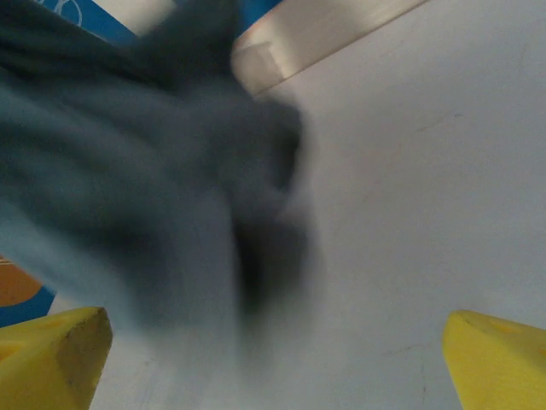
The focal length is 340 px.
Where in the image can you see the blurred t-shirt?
(129, 171)

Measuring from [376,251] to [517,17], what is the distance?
0.304 m

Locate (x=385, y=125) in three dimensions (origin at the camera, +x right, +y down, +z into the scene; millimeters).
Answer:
(150, -104, 439)

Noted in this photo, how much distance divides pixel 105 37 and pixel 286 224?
52.6cm

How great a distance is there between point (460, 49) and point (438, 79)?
0.139ft

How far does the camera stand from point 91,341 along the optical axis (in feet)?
0.285

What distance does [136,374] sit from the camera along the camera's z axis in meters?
0.598

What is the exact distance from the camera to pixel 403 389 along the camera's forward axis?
29.3 centimetres

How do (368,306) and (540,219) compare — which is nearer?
(540,219)

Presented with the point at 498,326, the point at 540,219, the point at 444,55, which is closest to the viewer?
the point at 498,326

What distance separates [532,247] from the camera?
27.2 centimetres

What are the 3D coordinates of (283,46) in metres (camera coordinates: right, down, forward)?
(0.022, -0.287, 0.605)

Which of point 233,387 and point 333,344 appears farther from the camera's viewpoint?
point 233,387

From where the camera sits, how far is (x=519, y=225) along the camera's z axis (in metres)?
0.286

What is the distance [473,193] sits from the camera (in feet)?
1.061

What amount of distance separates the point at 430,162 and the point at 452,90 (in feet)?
0.314

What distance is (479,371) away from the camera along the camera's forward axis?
0.079 meters

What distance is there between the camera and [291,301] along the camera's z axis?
0.424 metres
